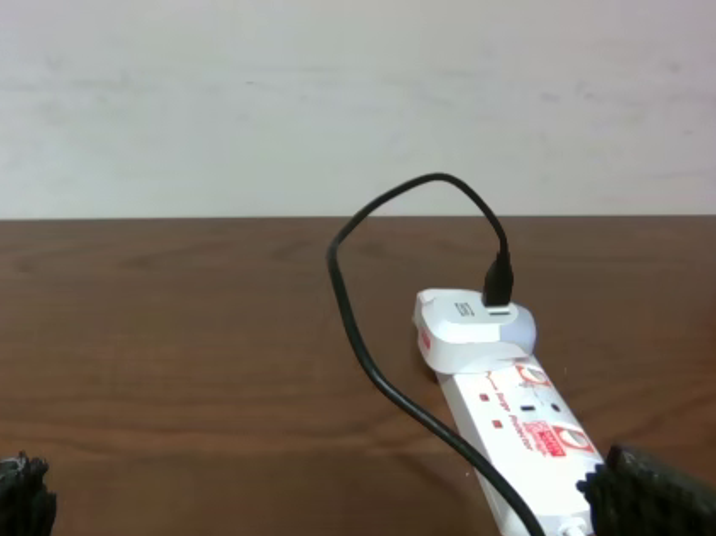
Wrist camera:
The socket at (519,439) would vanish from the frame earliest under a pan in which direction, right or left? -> Left.
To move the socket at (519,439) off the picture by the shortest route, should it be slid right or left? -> Right.
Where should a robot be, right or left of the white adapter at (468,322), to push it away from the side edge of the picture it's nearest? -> Right.
